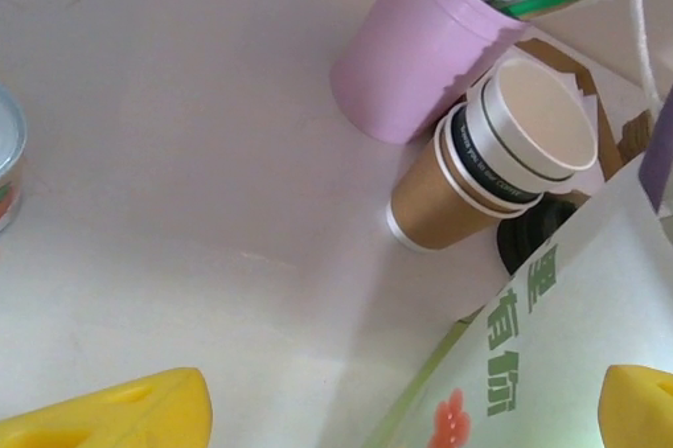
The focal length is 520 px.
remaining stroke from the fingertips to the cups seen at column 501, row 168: 0.229 meters
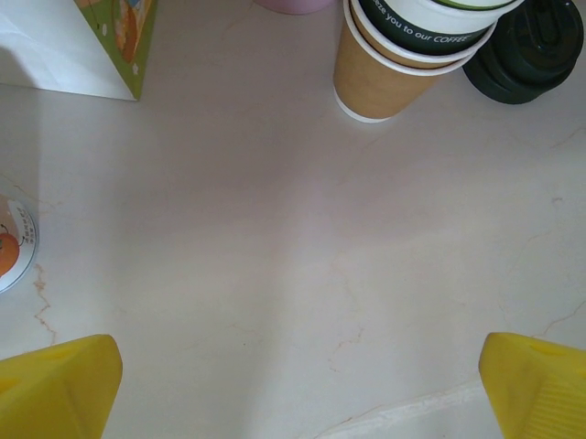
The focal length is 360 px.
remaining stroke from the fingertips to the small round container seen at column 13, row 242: 0.124 meters
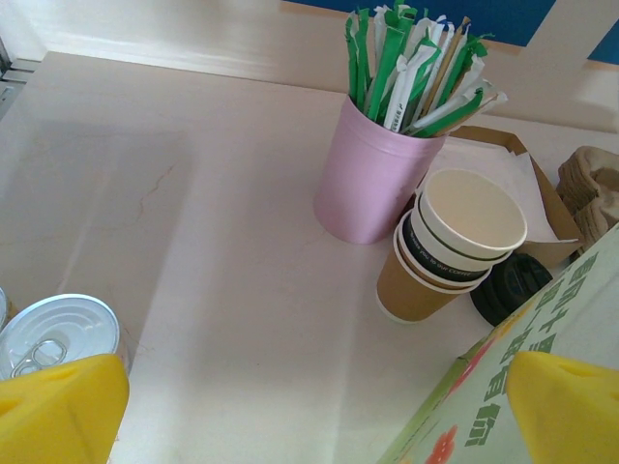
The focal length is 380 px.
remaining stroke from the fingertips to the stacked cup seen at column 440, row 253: 0.190 meters
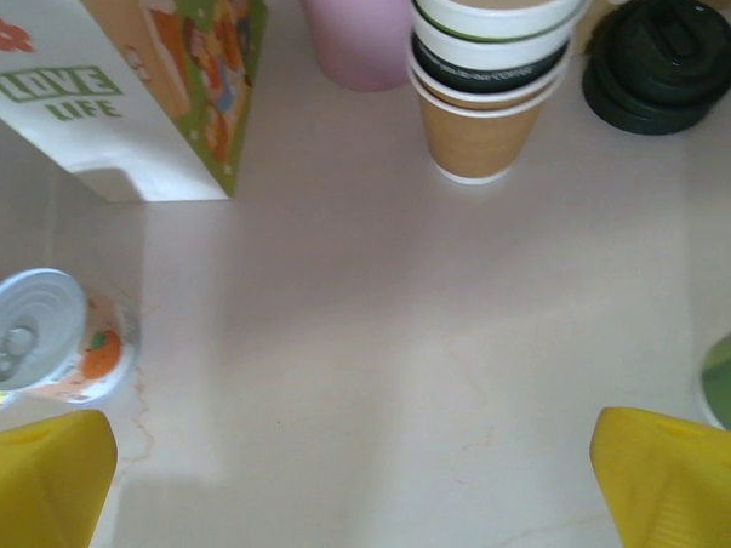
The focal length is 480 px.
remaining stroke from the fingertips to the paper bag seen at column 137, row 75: 0.198 meters
